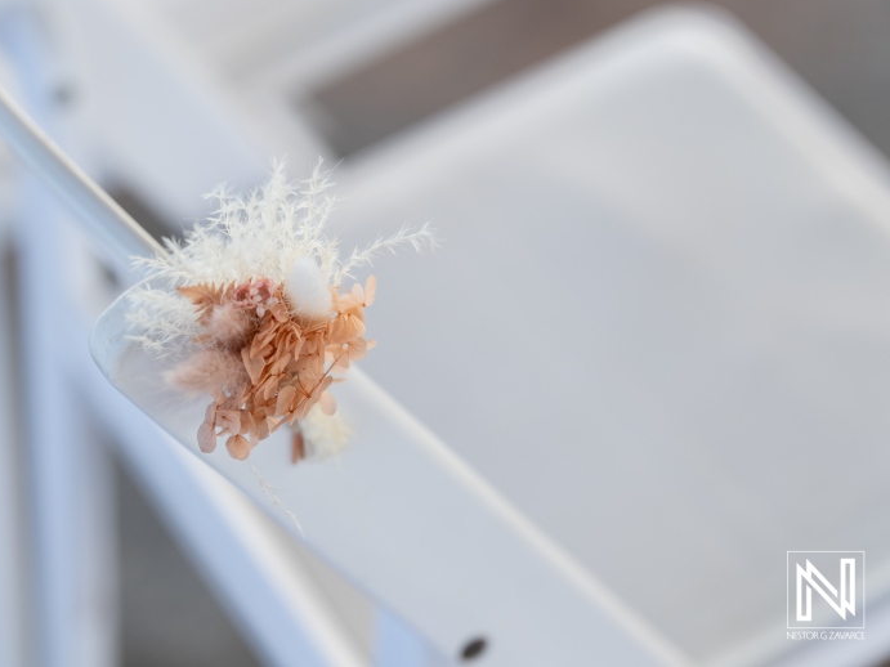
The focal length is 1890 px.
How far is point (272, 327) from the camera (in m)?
0.695
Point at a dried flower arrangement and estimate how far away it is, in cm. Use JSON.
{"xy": [262, 316], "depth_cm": 69.7}
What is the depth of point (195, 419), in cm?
73.7
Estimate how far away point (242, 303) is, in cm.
69.4
